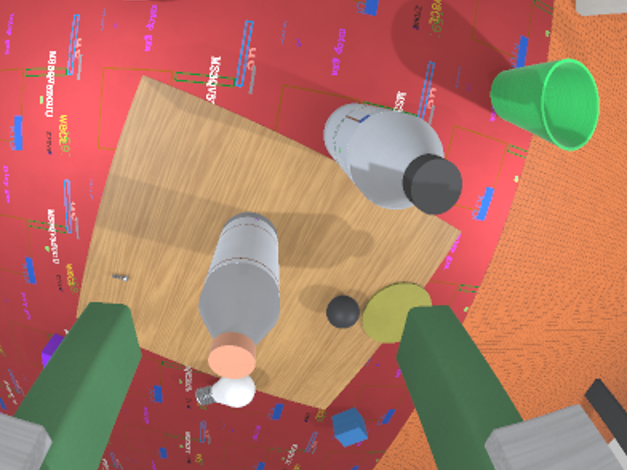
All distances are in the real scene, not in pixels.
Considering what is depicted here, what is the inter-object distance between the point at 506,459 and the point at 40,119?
45.1 cm

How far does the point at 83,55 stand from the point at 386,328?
0.484 metres

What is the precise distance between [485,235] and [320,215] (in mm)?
215

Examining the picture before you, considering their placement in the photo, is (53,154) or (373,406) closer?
(53,154)

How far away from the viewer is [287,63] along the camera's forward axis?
315 mm

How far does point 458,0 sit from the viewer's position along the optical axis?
0.987 feet

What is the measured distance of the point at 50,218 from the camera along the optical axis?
34.5cm

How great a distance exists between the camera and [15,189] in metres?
0.323

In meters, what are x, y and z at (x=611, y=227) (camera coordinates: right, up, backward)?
(1.577, 0.034, -1.412)

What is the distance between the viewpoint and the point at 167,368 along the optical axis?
1.478 ft

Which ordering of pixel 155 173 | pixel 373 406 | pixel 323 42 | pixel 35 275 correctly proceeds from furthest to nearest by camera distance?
pixel 373 406 > pixel 35 275 > pixel 155 173 > pixel 323 42

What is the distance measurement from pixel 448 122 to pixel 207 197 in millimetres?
272

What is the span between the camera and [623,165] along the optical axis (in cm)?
127.9

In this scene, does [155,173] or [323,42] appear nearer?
[323,42]

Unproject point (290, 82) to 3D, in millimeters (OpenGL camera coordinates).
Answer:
(-20, 148, -323)

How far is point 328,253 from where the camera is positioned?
0.400m

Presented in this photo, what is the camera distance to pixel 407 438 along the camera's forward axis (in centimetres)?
184.3
